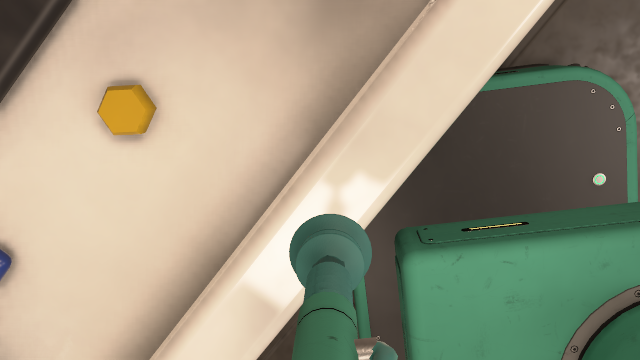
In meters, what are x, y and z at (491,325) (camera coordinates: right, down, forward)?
(0.129, 0.110, 0.436)

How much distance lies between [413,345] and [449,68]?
23.3 centimetres

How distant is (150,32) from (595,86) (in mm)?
787

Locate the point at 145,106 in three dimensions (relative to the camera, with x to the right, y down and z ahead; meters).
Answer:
(-0.111, -0.047, 0.366)

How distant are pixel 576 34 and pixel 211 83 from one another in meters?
1.009

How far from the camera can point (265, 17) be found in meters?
0.364

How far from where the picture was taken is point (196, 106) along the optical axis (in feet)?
1.238

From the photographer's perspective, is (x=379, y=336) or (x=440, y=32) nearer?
(x=440, y=32)

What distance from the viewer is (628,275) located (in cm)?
42.4

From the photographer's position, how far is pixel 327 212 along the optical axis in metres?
0.327

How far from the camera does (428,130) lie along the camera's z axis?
0.315m

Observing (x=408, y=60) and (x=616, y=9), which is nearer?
(x=408, y=60)

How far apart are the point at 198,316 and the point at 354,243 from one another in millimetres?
167

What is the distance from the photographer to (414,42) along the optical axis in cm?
30.8

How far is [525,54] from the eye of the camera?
3.851 feet

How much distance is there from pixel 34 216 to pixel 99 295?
0.231 ft

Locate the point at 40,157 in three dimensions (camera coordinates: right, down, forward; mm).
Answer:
(-188, -15, 388)

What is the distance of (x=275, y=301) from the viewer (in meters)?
0.339

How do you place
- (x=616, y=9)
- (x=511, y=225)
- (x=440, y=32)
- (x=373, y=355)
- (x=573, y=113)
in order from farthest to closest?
(x=616, y=9)
(x=573, y=113)
(x=511, y=225)
(x=440, y=32)
(x=373, y=355)

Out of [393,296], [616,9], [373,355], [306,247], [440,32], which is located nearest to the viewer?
[373,355]

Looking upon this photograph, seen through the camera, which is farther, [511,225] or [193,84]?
[511,225]

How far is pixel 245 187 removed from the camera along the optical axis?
387mm

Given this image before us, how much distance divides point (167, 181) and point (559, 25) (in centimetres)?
101.6
